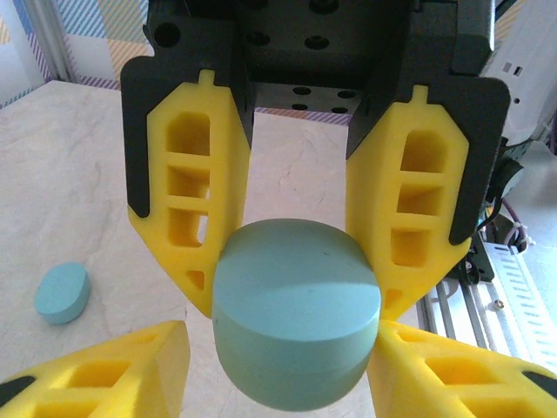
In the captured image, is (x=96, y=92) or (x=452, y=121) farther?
(x=96, y=92)

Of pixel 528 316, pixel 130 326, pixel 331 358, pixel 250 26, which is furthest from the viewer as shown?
pixel 528 316

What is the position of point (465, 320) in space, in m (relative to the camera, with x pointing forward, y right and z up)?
(0.359, 0.203, -0.117)

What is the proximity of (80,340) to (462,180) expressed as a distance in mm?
347

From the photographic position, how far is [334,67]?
0.105 m

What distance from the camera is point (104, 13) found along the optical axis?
2.230 ft

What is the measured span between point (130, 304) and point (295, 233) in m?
0.305

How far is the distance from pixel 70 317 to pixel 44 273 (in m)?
0.078

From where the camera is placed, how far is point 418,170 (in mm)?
90

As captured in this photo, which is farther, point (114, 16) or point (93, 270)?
point (114, 16)

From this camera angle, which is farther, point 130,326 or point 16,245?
point 16,245

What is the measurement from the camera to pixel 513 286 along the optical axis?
39.8 centimetres

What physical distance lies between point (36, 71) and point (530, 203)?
0.955 meters

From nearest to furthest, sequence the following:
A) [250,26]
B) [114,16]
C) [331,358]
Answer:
[331,358]
[250,26]
[114,16]

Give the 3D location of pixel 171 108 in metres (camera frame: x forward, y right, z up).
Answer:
(0.079, -0.024, 0.024)

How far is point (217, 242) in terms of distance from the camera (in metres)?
0.087

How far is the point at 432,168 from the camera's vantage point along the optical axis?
0.277 feet

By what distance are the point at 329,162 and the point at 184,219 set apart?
49.1 centimetres

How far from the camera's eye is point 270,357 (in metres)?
0.066

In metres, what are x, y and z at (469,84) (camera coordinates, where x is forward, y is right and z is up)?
(0.075, 0.044, 0.028)

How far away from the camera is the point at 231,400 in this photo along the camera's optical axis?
286 mm

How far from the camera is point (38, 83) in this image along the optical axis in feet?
2.349

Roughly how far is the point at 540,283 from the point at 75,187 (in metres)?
0.609
